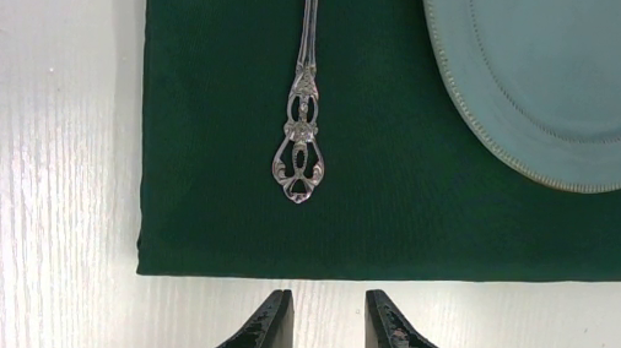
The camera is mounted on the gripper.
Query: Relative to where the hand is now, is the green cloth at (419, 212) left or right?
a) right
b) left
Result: a) right
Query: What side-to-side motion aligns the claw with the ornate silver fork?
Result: 1.1 centimetres left.
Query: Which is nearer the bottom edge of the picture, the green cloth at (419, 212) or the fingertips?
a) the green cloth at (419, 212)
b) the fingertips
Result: b) the fingertips
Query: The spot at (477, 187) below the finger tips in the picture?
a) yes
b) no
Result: b) no
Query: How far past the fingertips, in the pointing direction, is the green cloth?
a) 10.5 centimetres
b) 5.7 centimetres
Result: a) 10.5 centimetres
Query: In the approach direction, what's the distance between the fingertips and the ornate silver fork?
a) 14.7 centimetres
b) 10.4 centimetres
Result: b) 10.4 centimetres
